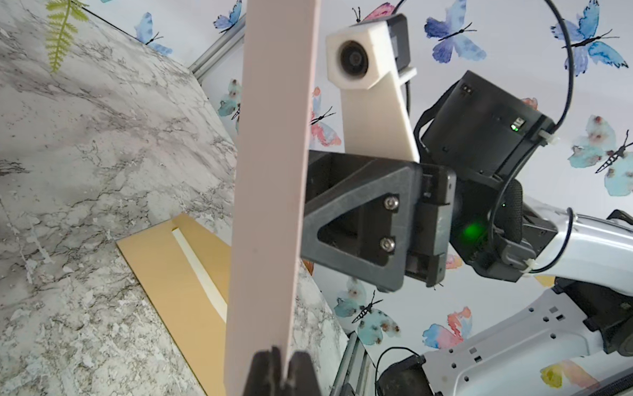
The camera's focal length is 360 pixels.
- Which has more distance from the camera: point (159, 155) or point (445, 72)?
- Point (445, 72).
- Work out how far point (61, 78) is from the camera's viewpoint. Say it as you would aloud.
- Three hundred ninety-four millimetres.
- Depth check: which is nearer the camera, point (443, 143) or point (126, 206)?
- Point (443, 143).
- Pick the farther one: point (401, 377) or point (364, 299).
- Point (364, 299).
